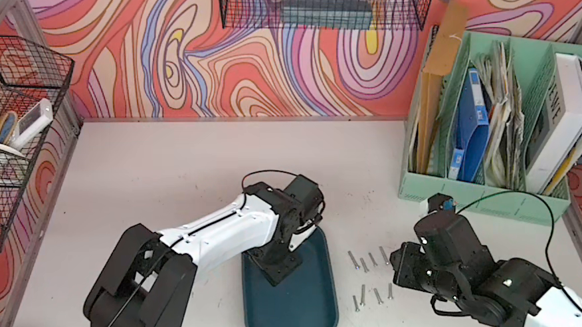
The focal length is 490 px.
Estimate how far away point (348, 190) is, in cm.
109.1
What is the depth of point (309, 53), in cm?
112.9
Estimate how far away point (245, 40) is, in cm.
109.8
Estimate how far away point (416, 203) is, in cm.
106.4
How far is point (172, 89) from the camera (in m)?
1.195
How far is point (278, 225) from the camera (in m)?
0.674
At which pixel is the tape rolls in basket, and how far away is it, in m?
(4, 134), 0.764 m
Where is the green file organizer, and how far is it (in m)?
(469, 144), 0.956 m
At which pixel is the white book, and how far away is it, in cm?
(572, 109), 87.3 cm
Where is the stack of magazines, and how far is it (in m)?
(507, 168), 0.998 m
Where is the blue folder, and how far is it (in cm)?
(475, 122), 91.9 cm
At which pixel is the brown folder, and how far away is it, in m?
(447, 36), 0.894 m
